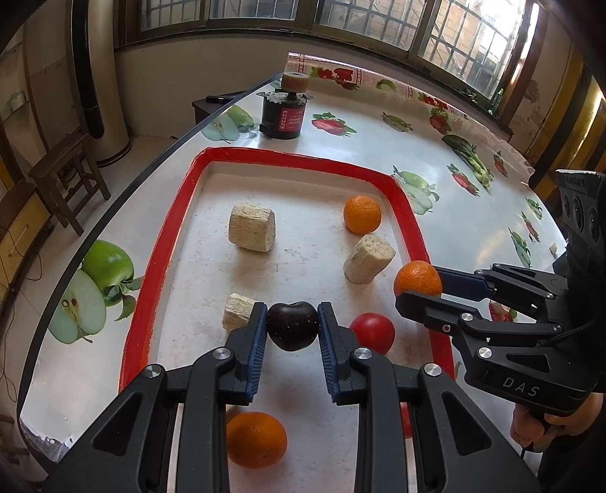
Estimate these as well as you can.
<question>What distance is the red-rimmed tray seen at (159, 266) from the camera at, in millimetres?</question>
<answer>138 mm</answer>
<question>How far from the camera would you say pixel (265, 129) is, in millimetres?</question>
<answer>283 mm</answer>
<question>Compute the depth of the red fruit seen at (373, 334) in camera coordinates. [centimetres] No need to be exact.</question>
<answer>13 cm</answer>
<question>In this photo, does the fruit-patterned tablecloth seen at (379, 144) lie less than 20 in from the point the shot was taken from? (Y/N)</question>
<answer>Y</answer>
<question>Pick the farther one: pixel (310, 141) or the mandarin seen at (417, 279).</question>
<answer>pixel (310, 141)</answer>
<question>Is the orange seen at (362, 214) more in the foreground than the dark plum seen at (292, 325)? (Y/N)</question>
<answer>N</answer>
